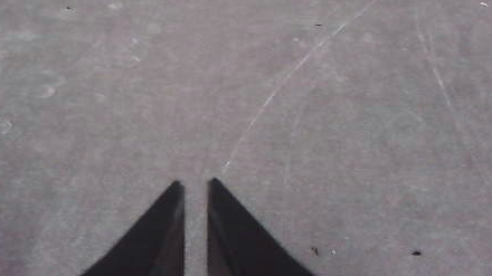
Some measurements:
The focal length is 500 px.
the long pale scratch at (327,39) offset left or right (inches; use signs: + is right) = 4.6
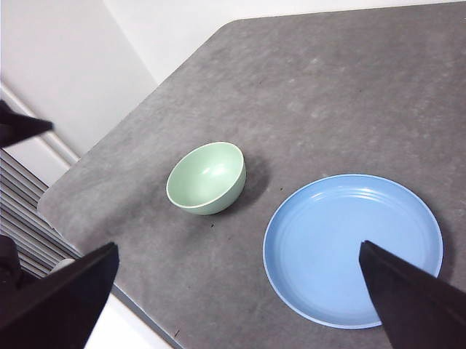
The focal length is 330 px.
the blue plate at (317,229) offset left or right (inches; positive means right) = 4.0
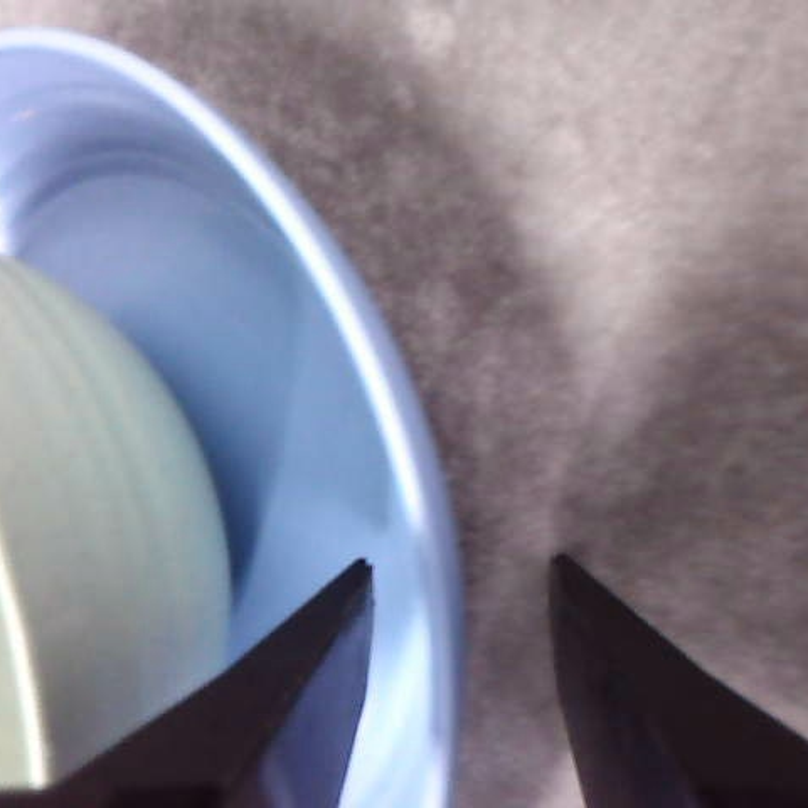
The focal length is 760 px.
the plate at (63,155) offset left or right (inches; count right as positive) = -3.3
